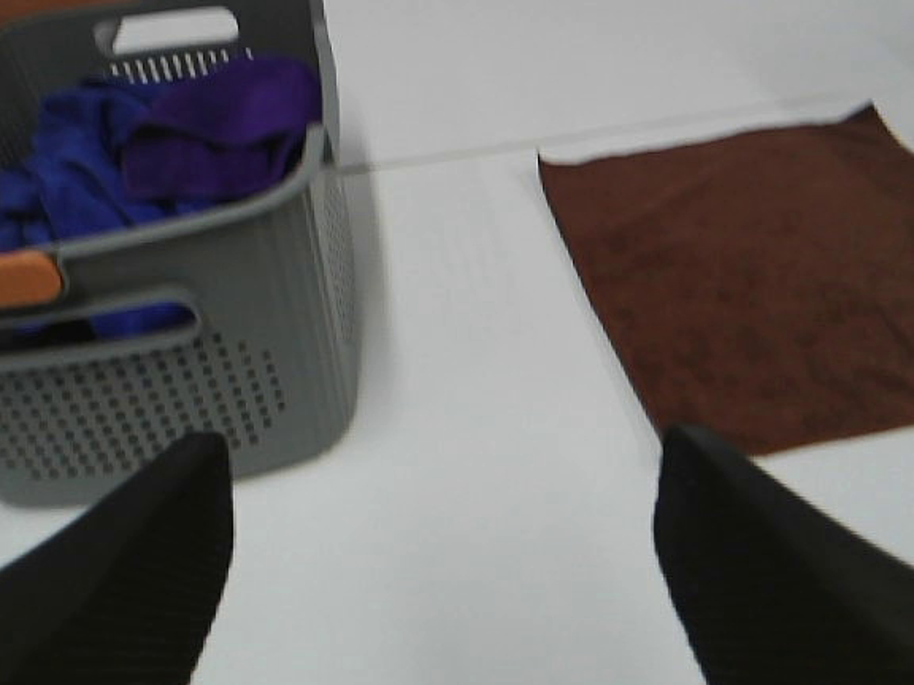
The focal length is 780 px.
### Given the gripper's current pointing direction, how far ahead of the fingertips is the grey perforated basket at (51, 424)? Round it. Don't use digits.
ten inches

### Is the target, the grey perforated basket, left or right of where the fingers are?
left

